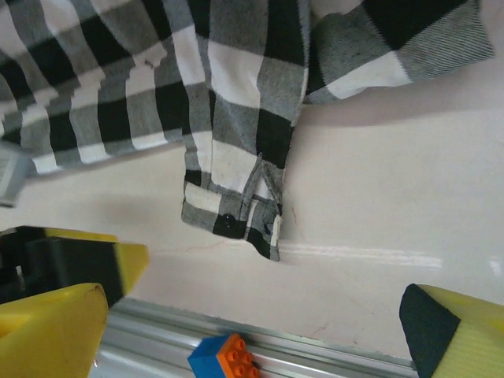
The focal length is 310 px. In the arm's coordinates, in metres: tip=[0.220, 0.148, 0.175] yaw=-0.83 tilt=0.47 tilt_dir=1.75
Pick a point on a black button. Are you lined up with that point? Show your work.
Black button: at (230, 220)
Going straight down, the gripper lands at: (337, 190)
Gap right in the picture: about -0.086 m
Gap up in the picture: about -0.032 m
Picture right, in the arm's axes = (cos(yaw), sin(yaw)) = (cos(-0.83), sin(-0.83)) = (0.675, -0.738)
Picture up, in the arm's axes = (-sin(yaw), cos(yaw)) = (0.738, 0.675)
Move = gap right * picture right + gap up * picture up = -0.086 * (0.675, -0.738) + (-0.032) * (0.738, 0.675) = (-0.082, 0.042) m
New position = tip + move = (0.220, 0.148) + (-0.082, 0.042) = (0.138, 0.190) m
Length of the move = sqrt((-0.082)^2 + 0.042^2) = 0.092 m
Lined up (within 0.02 m)? 0.092 >= 0.02, so no
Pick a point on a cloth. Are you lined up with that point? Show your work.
Cloth: at (105, 79)
Going straight down, the gripper lands at: (337, 190)
Gap right in the picture: about -0.221 m
Gap up in the picture: about 0.091 m
Picture right, in the arm's axes = (cos(yaw), sin(yaw)) = (cos(-0.83), sin(-0.83)) = (0.675, -0.738)
Picture up, in the arm's axes = (-sin(yaw), cos(yaw)) = (0.738, 0.675)
Move = gap right * picture right + gap up * picture up = -0.221 * (0.675, -0.738) + 0.091 * (0.738, 0.675) = (-0.082, 0.225) m
New position = tip + move = (0.220, 0.148) + (-0.082, 0.225) = (0.138, 0.373) m
Length of the move = sqrt((-0.082)^2 + 0.225^2) = 0.239 m
Lined up (within 0.02 m)? 0.239 >= 0.02, so no
